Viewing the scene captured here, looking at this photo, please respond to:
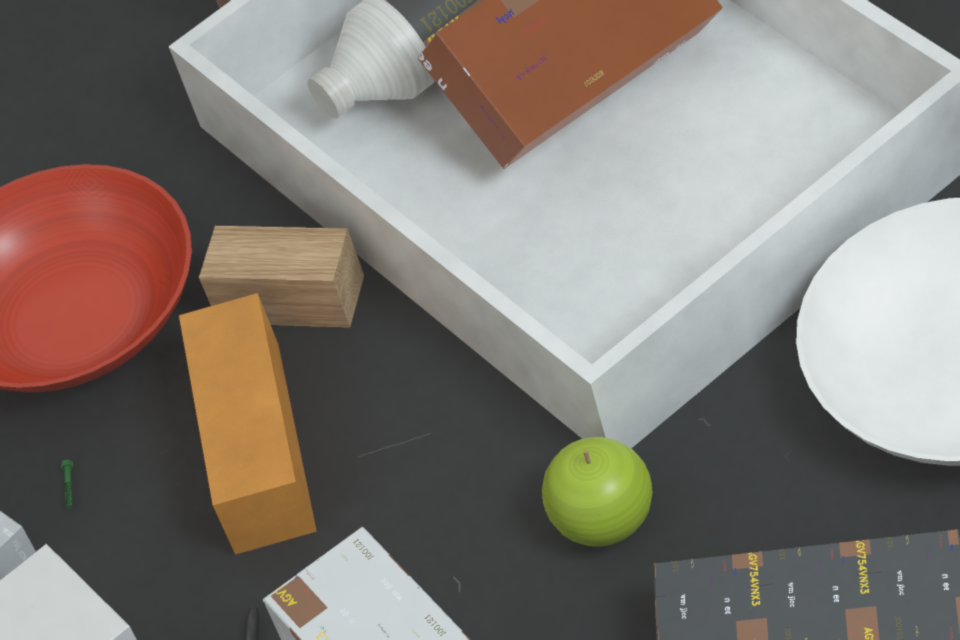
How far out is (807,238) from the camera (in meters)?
1.734

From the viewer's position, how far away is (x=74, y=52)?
6.635 ft

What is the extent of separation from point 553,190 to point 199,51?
24.2 cm

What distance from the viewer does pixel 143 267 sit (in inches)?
74.00

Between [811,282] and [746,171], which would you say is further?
[746,171]

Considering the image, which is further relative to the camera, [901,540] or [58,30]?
[58,30]

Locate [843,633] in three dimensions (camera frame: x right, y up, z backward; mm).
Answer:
(187, -162, -1573)

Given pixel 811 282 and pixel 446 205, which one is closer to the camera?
pixel 811 282

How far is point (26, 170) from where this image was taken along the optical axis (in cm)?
196.3

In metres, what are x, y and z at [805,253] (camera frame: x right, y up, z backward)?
(0.186, 0.038, -1.741)

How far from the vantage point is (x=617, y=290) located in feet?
5.905

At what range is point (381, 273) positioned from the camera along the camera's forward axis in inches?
72.70

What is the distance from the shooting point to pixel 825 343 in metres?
1.719

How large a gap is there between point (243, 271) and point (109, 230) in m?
0.128

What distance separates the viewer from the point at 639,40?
6.086 ft

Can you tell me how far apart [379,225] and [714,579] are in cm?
32.0

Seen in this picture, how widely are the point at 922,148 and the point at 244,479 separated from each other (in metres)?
0.435

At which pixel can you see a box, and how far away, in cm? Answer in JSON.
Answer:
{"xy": [551, 61], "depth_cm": 183.0}

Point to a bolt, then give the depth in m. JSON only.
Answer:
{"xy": [67, 478], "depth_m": 1.791}
